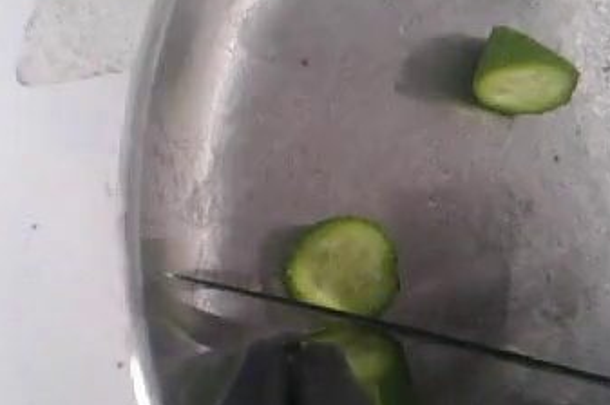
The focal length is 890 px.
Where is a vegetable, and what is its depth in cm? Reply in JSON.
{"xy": [522, 76], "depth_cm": 20.0}
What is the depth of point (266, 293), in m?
0.185
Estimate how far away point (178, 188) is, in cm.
18.2
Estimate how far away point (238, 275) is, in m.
0.184
